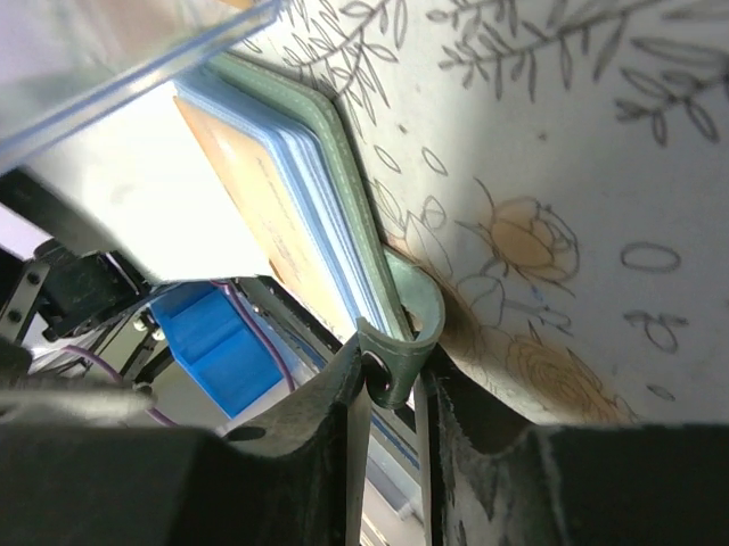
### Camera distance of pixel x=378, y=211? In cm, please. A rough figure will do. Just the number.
12

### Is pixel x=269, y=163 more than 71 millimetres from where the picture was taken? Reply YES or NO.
YES.

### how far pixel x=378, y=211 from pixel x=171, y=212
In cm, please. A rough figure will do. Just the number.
11

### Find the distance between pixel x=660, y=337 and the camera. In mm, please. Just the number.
67

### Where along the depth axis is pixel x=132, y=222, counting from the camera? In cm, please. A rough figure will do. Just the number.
20

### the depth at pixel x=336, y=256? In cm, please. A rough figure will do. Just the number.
13

